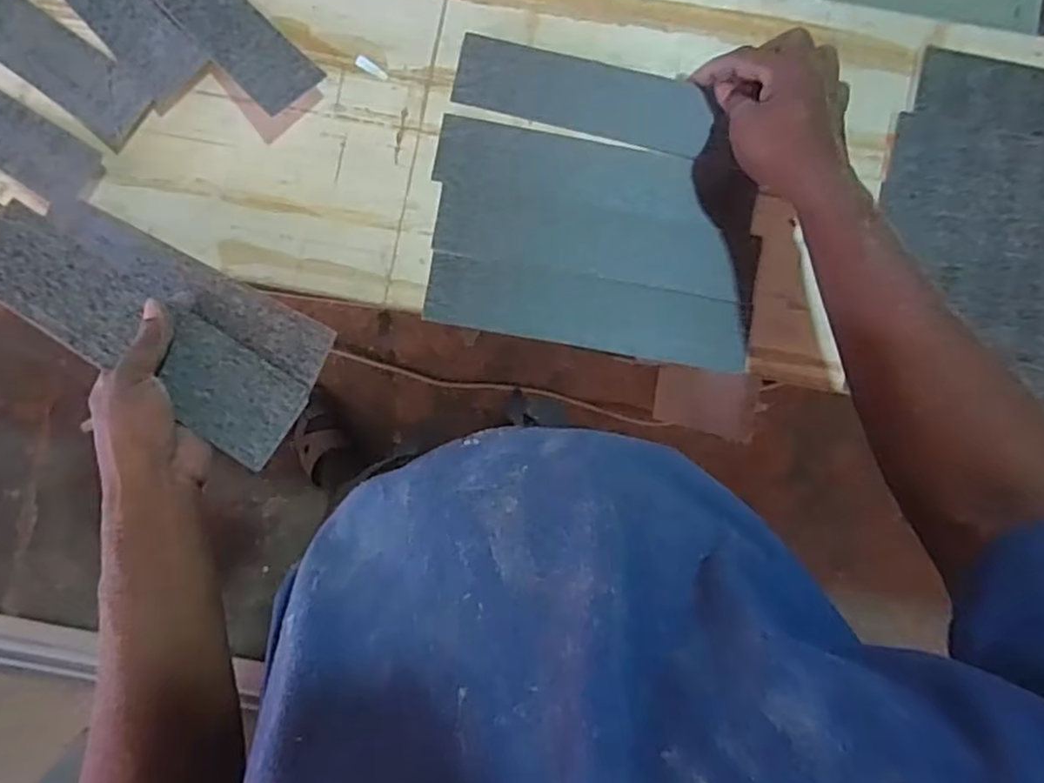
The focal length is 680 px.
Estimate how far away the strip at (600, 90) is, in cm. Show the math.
Opposite edges: (456, 67), (716, 126)
True span ≈ 21.5 cm
Apparent span = √((716 − 456)² + (126 − 67)²) = 267 px
Distance = focal length × true span ÷ apparent span = 680 × 21.5 ÷ 267 = 54.8 cm
